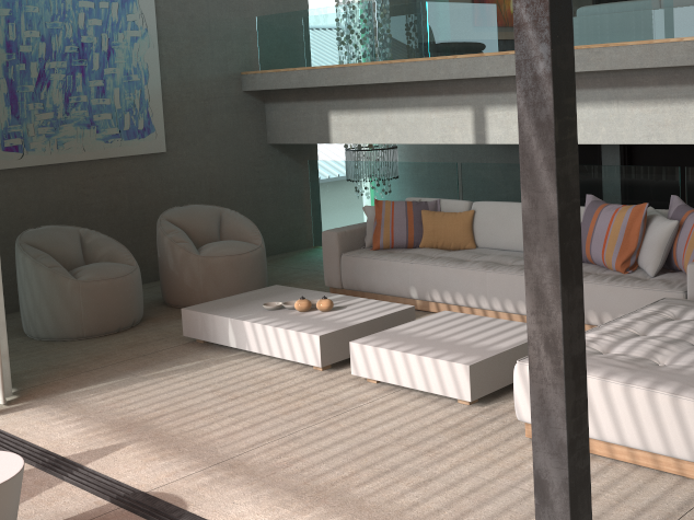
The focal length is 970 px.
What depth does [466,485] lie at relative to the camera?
4.32 meters

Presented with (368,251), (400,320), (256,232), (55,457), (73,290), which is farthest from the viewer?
(256,232)

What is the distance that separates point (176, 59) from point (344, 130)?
5.81ft

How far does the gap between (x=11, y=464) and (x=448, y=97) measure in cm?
550

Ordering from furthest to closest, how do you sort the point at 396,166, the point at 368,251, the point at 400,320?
the point at 396,166
the point at 368,251
the point at 400,320

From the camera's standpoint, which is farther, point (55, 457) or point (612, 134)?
point (612, 134)

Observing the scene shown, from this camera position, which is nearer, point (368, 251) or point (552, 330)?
point (552, 330)

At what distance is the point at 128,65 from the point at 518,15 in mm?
6841

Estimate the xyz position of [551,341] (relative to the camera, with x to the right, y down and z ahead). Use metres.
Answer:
(0.59, 0.23, 2.81)

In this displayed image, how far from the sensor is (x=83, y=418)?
5.57 meters

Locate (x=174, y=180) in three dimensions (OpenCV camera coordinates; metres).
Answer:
(-1.68, -0.78, 9.47)

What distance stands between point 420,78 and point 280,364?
310 cm

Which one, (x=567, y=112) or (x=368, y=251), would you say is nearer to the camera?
(x=567, y=112)

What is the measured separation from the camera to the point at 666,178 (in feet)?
25.1

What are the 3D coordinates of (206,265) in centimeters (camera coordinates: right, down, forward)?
(-115, 4, 802)

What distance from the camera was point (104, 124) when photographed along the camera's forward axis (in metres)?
8.84

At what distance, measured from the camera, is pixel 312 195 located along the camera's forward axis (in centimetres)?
1065

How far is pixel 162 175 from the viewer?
30.7 feet

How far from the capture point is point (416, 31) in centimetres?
845

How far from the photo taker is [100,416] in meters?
5.59

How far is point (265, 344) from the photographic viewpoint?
641cm

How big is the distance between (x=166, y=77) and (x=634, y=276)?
5.01 meters

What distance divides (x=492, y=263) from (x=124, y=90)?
3.96m
